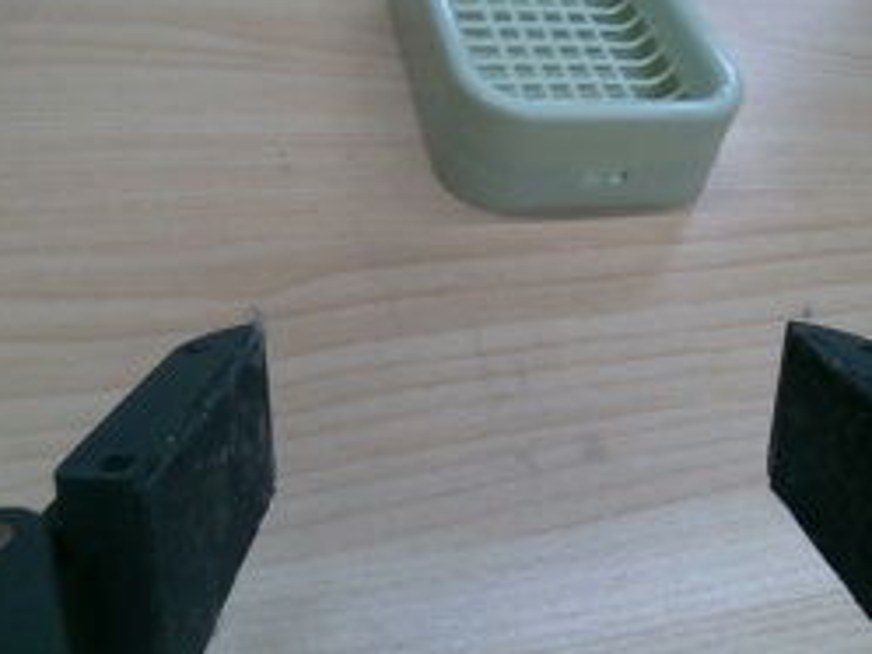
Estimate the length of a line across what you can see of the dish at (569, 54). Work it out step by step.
Real size ≈ 9.6 cm
Edges: (404, 62), (730, 62)
Size in pixels = 730 - 404 = 326 px
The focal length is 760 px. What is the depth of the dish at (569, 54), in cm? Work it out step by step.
Depth = focal length * real size / size in pixels = 760 * 9.6 / 326 = 22.4 cm
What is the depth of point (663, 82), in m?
0.23
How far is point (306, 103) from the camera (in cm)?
23.1
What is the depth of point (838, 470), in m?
0.09
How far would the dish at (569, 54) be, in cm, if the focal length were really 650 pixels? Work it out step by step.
Depth = focal length * real size / size in pixels = 650 * 9.6 / 326 = 19.1 cm
